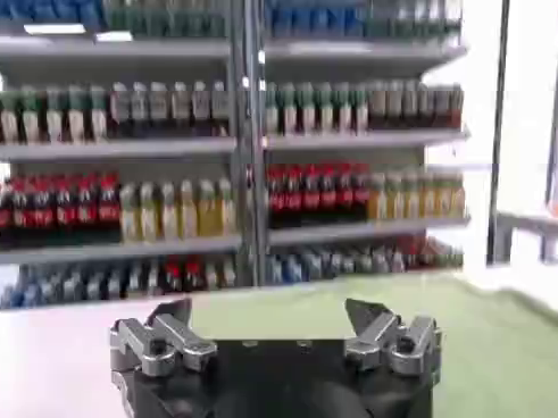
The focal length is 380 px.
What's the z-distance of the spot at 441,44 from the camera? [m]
1.60 meters
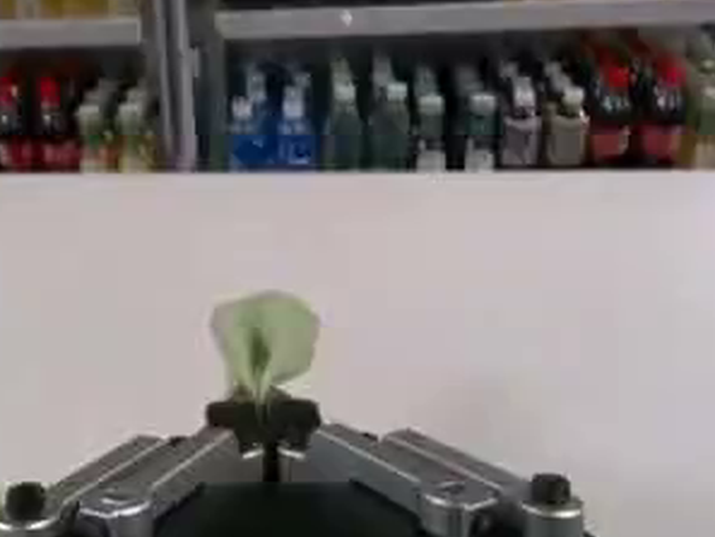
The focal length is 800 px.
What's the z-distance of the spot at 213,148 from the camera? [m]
1.28 meters
